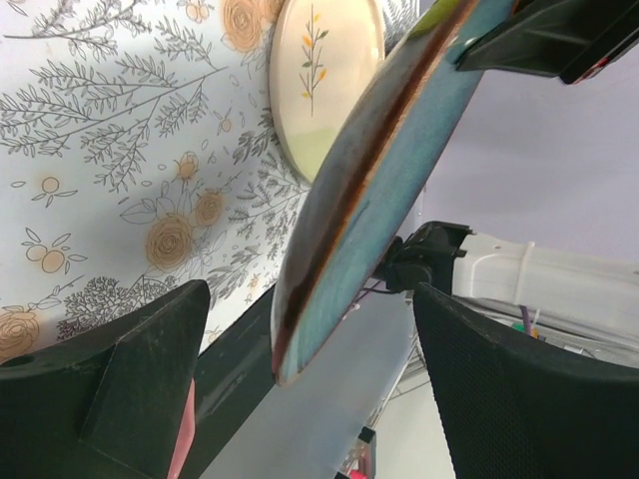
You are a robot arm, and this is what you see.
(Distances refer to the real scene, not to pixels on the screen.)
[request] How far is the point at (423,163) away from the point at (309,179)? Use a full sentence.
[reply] The point at (423,163) and the point at (309,179) sit about 152 mm from each other.
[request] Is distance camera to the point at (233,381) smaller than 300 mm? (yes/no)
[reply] no
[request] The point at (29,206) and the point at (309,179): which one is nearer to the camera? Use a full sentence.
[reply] Depth-wise, of the point at (29,206) and the point at (309,179), the nearer is the point at (29,206).
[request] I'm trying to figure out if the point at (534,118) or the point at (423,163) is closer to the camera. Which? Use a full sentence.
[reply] Looking at the point at (534,118) and the point at (423,163), the camera sits closer to the point at (423,163).
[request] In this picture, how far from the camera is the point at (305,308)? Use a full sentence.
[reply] The distance from the camera to the point at (305,308) is 113 mm.
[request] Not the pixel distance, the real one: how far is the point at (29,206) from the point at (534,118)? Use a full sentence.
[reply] The point at (29,206) and the point at (534,118) are 641 mm apart.
